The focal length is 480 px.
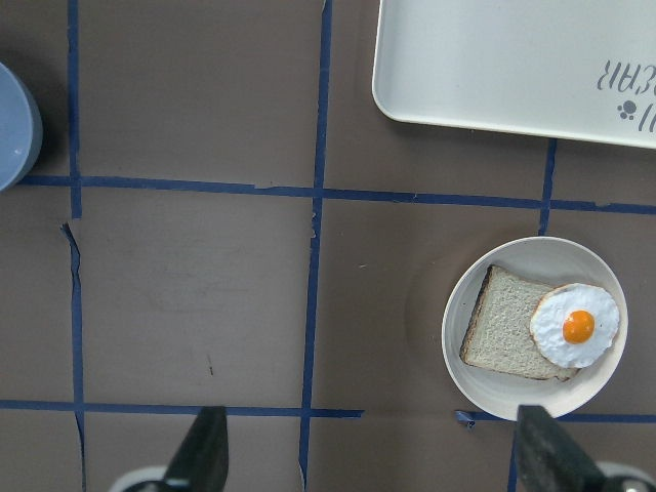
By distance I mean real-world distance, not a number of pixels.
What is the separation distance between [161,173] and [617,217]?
478 millimetres

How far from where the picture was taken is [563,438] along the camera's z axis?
122 millimetres

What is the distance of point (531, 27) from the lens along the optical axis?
1.549 ft

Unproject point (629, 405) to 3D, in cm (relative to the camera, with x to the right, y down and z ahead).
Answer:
(34.1, 18.0, 54.0)

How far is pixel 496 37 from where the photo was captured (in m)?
0.471

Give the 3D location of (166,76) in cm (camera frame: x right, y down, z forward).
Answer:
(-15.8, -16.6, 45.8)

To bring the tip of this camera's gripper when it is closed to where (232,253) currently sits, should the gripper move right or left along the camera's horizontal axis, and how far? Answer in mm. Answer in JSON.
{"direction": "left", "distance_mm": 114}

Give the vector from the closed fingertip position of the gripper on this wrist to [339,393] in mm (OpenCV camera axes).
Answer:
(-3, 100, 355)

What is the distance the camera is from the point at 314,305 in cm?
50.0

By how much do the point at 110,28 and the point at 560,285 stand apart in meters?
0.519

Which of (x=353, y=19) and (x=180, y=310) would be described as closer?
(x=353, y=19)

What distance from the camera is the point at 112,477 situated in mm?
514

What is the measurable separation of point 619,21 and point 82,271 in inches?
23.55

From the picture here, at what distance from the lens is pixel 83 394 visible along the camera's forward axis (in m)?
0.498

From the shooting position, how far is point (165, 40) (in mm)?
454

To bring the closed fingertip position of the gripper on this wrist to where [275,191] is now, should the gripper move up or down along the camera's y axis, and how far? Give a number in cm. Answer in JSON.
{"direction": "up", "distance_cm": 11.5}

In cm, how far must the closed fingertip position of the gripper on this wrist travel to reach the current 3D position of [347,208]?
34.2

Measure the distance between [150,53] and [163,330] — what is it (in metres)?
0.275

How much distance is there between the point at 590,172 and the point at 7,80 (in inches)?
22.62

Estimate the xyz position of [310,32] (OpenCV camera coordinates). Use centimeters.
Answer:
(-2.0, -20.9, 46.1)

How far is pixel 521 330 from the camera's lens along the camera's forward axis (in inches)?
19.52

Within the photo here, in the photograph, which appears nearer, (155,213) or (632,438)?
(155,213)

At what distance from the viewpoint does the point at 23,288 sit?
0.479 meters

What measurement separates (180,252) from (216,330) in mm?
89
